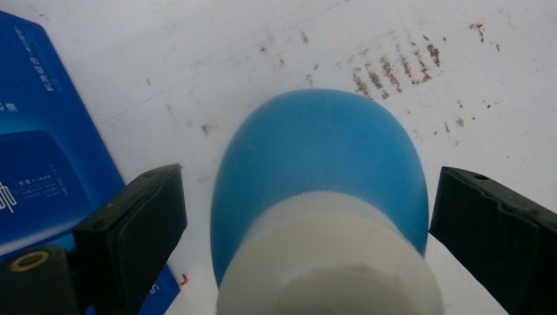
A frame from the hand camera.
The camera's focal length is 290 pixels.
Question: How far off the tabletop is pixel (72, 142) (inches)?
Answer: Its height is 1.3 inches.

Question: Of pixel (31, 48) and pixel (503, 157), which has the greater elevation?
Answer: Pixel (31, 48) is higher.

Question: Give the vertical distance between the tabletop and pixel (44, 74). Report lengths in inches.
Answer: Its height is 1.0 inches.

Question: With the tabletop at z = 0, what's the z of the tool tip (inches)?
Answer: The drop is 4.5 inches.

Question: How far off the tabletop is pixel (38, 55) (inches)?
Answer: It's 0.8 inches up.

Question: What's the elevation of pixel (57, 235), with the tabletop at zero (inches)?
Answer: It's 3.1 inches up.

